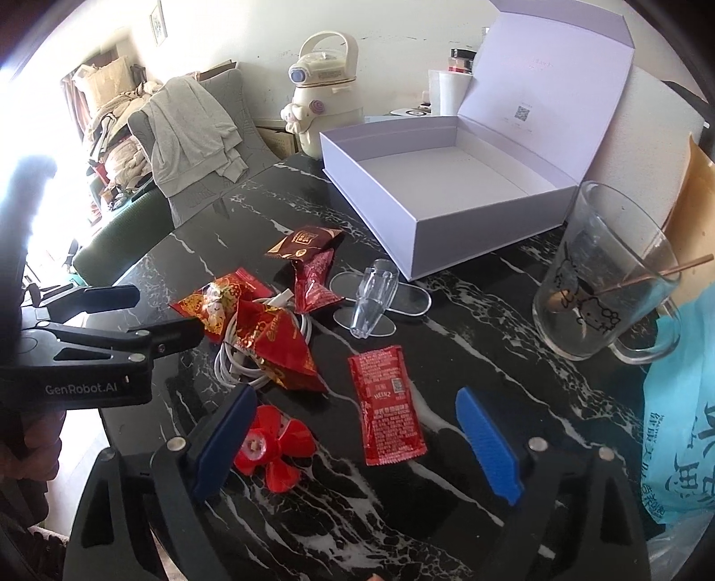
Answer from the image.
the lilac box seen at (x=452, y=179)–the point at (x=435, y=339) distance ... 22.4 cm.
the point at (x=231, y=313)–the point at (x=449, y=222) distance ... 16.9 cm.
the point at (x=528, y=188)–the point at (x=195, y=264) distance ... 39.9 cm.
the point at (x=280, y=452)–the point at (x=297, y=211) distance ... 24.0 cm.
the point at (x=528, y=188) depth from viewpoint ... 27.1 cm.
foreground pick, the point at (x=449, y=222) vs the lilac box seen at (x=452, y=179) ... The point at (x=449, y=222).
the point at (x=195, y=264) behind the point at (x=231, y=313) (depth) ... 6.4 cm.
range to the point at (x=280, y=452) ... 13.5 cm.
